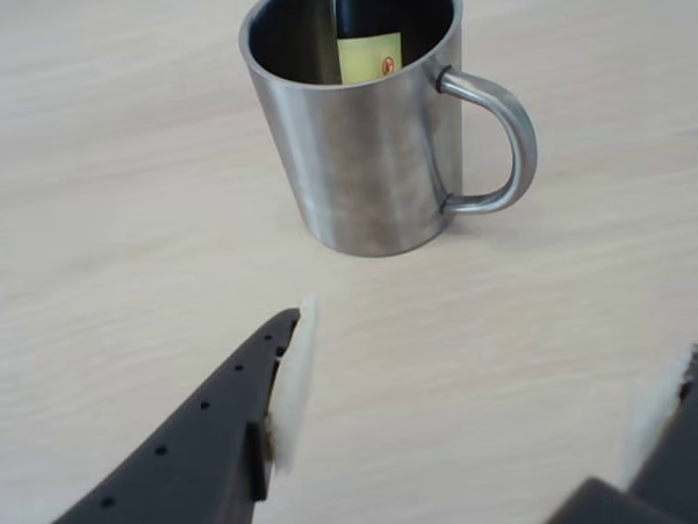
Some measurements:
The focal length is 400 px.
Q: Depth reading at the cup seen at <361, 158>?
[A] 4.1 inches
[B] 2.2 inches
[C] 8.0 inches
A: C
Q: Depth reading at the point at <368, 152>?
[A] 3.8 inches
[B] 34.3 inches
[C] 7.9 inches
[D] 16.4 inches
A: C
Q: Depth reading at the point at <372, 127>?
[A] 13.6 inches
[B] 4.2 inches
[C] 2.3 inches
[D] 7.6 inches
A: D
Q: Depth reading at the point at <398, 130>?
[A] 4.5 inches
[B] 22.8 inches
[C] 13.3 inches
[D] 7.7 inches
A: D
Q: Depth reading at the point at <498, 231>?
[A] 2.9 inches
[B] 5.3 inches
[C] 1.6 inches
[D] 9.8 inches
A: D
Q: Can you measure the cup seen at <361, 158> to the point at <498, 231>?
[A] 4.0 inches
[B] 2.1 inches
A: A
